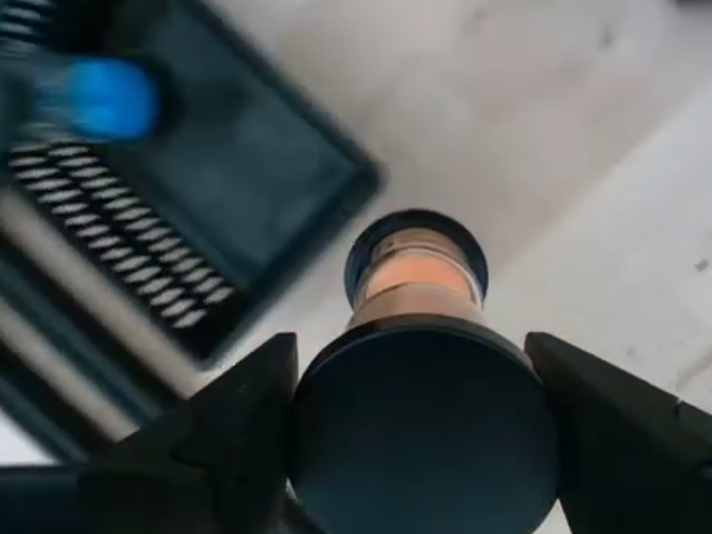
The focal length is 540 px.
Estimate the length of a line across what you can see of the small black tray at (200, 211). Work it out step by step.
True size ≈ 10.9 cm
Opposite edges: (54, 226), (237, 36)
Size in the image = sqrt((237 - 54)^2 + (226 - 36)^2) = 264 px
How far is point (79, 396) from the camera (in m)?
0.30
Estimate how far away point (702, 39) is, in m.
0.20
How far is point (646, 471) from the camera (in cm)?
6.7
